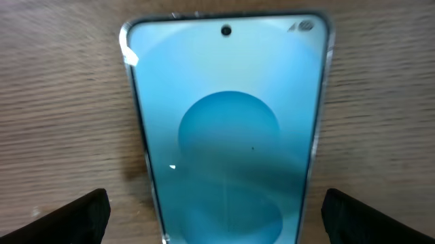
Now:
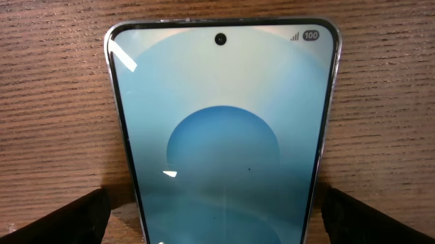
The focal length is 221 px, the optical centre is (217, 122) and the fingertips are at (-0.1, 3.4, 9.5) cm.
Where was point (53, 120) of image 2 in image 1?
[72, 109]
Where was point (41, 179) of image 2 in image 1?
[61, 165]
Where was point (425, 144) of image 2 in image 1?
[409, 123]
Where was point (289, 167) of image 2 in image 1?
[289, 146]
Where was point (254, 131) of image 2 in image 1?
[257, 114]
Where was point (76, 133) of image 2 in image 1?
[94, 121]
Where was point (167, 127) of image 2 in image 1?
[179, 112]
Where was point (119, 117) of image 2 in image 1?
[136, 105]
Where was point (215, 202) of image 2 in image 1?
[220, 179]
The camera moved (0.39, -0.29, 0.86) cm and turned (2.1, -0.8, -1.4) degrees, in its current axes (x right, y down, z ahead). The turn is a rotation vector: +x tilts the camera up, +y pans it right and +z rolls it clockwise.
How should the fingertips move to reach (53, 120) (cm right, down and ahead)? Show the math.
Match in image 1: (72, 109)
Lens distortion: small
Corrected for the turn = (72, 109) rotated by (-2.1, 0.8, 1.4) degrees = (77, 114)
Shift in x = 77 - 53 = 24 px
Pixels from centre = 77 - 217 = -140 px
Depth = (focal length * move right - pixels from centre * move ahead) / shift = (221 * 0.39 - (-140) * 0.86) / 24 = (86.19 - (-120.4)) / 24 = 206.59 / 24 = 8.6 cm
Right of the camera = (x - centre x) * depth / focal length = (53 - 217) * 8.6 / 221 = -6.4 cm
Down from the camera = (y - centre y) * depth / focal length = (120 - 122) * 8.6 / 221 = -0.1 cm
From the fingertips = (right, down, depth) - fingertips = (-6.4, -0.1, 8.6) - (-0.1, 3.4, 9.5) = (-6.3, -3.5, -0.9) cm
Is that point where the fingertips would close? no
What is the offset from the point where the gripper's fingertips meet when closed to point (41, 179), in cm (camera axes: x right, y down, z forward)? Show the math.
Match in image 1: (61, 165)
Lens distortion: small
Corrected for the turn = (61, 165) rotated by (-2.1, 0.8, 1.4) degrees = (63, 169)
Shift in x = 63 - 41 = 22 px
Pixels from centre = 63 - 217 = -154 px
Depth = (focal length * move right - pixels from centre * move ahead) / shift = (221 * 0.39 - (-154) * 0.86) / 22 = (86.19 - (-132.44)) / 22 = 218.63 / 22 = 9.9 cm
Right of the camera = (x - centre x) * depth / focal length = (41 - 217) * 9.9 / 221 = -7.9 cm
Down from the camera = (y - centre y) * depth / focal length = (179 - 122) * 9.9 / 221 = 2.6 cm
From the fingertips = (right, down, depth) - fingertips = (-7.9, 2.6, 9.9) - (-0.1, 3.4, 9.5) = (-7.8, -0.8, 0.4) cm
Is that point where the fingertips would close? no
